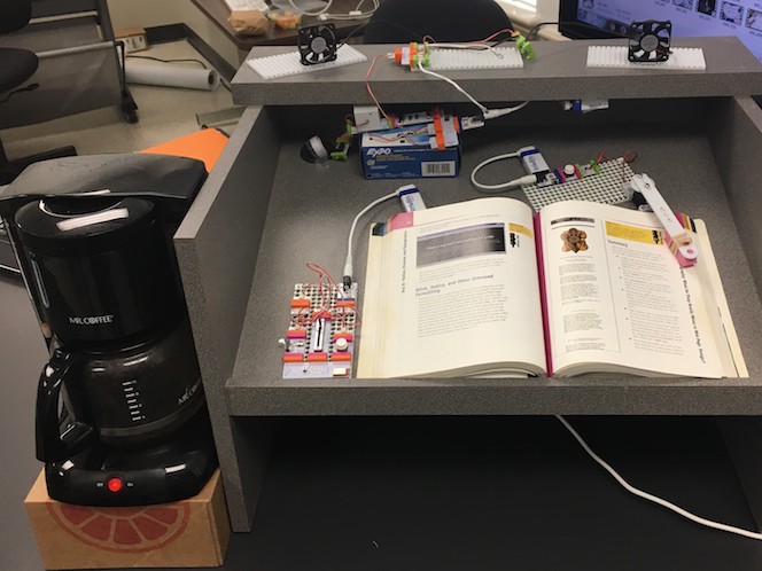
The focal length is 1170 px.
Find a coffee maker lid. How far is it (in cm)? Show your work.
Location: (83, 224)
Edges: (18, 228), (155, 218)
Size in pixels = √((155 − 18)² + (228 − 218)²) = 137 px
Real size ≈ 14.0 cm
Distance = focal length × real size ÷ size in pixels = 1170 × 14.0 ÷ 137 = 119.6 cm
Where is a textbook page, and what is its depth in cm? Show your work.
Location: (626, 296)
Edges: (541, 218), (722, 376)
Size in pixels = √((722 − 541)² + (376 − 218)²) = 240 px
Real size ≈ 26.1 cm
Distance = focal length × real size ÷ size in pixels = 1170 × 26.1 ÷ 240 = 127.2 cm
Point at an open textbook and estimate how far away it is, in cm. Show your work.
Location: (541, 294)
Edges: (365, 287), (726, 304)
Size in pixels = √((726 − 365)² + (304 − 287)²) = 361 px
Real size ≈ 39.5 cm
Distance = focal length × real size ÷ size in pixels = 1170 × 39.5 ÷ 361 = 128.0 cm
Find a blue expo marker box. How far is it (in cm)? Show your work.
Location: (412, 151)
Edges: (362, 157), (459, 146)
Size in pixels = √((459 − 362)² + (157 − 146)²) = 98 px
Real size ≈ 12.7 cm
Distance = focal length × real size ÷ size in pixels = 1170 × 12.7 ÷ 98 = 151.6 cm
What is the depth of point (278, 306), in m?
1.338
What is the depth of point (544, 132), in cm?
161.9
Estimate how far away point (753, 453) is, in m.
1.356
